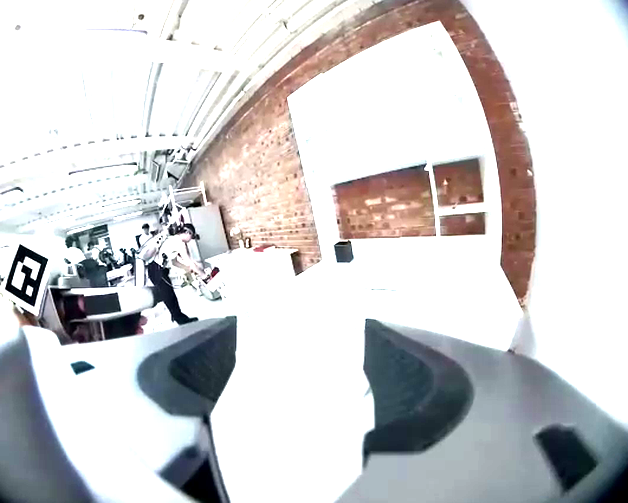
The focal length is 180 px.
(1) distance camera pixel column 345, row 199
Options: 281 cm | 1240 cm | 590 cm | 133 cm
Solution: 133 cm
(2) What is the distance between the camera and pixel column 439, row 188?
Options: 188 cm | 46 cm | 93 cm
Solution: 93 cm
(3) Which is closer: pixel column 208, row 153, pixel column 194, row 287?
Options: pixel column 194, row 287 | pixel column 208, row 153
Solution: pixel column 208, row 153
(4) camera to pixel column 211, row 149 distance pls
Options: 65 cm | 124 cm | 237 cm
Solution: 237 cm
